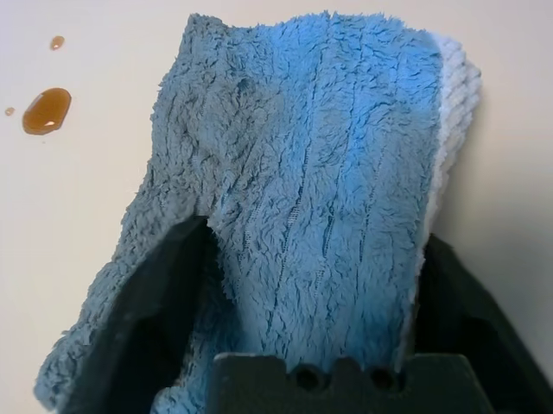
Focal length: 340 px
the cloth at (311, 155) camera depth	10.6 centimeters
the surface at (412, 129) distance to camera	10.3 centimeters
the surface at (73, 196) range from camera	15.6 centimeters
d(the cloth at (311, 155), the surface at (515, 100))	8.3 centimeters
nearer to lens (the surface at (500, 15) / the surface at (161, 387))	the surface at (161, 387)
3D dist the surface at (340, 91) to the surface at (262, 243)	5.5 centimeters
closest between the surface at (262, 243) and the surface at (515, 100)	the surface at (262, 243)
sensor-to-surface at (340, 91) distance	10.9 centimeters
